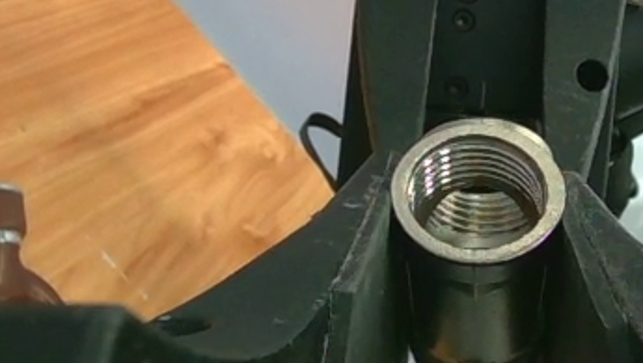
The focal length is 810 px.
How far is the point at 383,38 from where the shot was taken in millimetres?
189

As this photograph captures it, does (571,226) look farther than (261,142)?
No

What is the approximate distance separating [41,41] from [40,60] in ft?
0.07

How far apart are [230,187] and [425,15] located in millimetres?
521

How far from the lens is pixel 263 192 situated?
2.383 feet

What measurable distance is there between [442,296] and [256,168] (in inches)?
24.73

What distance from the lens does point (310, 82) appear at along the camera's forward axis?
2.870 ft

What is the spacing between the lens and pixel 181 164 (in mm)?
668

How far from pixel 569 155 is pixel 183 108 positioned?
22.50 inches

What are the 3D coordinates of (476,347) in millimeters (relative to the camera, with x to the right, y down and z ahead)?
(24, 25, 125)

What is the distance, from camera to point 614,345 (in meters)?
0.07

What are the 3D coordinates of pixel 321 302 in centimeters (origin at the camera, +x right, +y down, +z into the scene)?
(0.0, 1.2, 8.7)

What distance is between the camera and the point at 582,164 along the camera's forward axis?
0.551ft

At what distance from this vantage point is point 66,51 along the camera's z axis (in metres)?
0.65

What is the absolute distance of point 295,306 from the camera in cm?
8.7

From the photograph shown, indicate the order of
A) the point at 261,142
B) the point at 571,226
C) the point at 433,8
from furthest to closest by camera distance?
the point at 261,142 → the point at 433,8 → the point at 571,226

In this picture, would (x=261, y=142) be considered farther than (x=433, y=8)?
Yes

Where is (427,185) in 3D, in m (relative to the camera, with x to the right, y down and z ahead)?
(0.017, 0.001, 0.126)

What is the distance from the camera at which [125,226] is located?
1.924 ft

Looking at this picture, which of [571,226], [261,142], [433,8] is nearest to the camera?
[571,226]

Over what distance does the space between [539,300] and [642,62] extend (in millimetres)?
178

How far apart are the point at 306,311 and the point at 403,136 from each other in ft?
0.32
